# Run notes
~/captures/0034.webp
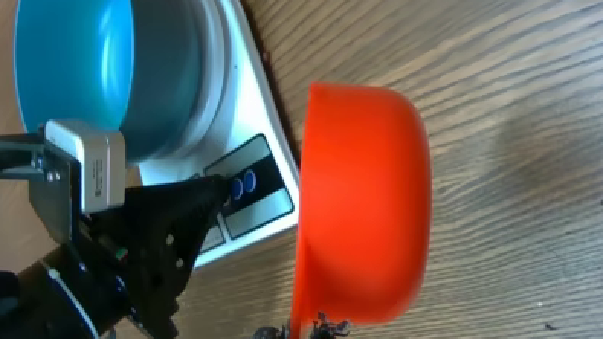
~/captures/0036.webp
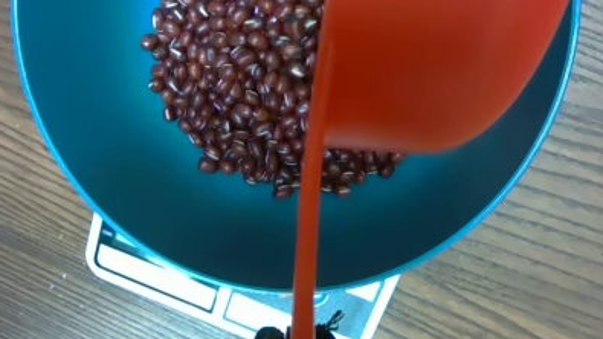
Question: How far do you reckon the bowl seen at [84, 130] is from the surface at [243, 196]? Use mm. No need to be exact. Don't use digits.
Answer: sixty-three millimetres

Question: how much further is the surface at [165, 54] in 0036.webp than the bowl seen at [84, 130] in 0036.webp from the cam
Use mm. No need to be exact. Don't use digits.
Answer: thirty-five millimetres

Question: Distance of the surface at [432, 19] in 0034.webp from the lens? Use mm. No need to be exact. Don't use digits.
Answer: two hundred sixty-seven millimetres

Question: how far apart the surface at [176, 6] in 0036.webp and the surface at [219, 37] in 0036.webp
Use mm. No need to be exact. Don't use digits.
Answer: twenty-five millimetres

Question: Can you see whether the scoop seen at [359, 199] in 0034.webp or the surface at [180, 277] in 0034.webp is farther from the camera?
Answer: the surface at [180, 277] in 0034.webp

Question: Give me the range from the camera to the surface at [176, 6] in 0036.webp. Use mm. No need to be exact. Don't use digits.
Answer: two hundred three millimetres

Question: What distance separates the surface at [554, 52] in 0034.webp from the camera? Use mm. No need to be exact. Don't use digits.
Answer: two hundred twenty-eight millimetres

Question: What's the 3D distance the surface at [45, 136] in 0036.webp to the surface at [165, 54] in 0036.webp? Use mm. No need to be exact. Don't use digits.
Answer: sixty-six millimetres

